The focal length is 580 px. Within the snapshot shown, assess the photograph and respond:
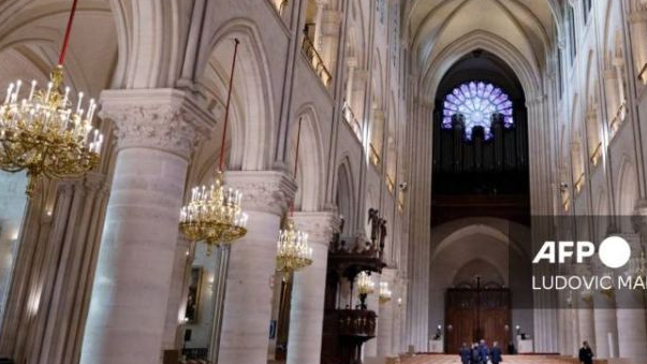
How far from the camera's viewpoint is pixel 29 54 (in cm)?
1619

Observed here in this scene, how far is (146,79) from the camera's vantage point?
26.9 ft

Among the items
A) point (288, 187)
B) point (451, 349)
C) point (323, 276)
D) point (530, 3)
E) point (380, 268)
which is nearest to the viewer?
point (288, 187)

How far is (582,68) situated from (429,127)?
12479mm

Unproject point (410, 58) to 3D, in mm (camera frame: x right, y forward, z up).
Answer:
(4717, 30393, 6575)

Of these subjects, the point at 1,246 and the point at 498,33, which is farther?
the point at 498,33

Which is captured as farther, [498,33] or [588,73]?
[498,33]

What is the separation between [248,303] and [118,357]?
3771 mm

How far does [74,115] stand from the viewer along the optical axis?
711cm

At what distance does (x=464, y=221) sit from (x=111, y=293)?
97.0ft

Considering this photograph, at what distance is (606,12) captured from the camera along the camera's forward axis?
56.5ft

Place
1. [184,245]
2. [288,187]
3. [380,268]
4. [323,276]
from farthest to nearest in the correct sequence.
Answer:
[184,245], [380,268], [323,276], [288,187]

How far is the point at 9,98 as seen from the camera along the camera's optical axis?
6642mm

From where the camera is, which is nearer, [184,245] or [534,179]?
[184,245]

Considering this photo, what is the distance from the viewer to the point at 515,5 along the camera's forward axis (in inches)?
1179

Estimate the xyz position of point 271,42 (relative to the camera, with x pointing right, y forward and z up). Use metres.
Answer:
(-0.90, 11.51, 2.69)

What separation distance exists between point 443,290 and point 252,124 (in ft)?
90.2

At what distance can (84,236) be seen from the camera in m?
16.5

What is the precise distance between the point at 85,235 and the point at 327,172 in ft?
21.4

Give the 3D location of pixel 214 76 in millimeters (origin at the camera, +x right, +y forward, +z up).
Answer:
(-2458, 14544, 2512)

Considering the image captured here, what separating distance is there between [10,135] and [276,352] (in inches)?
766

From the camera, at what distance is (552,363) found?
65.2 ft

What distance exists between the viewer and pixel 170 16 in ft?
27.3
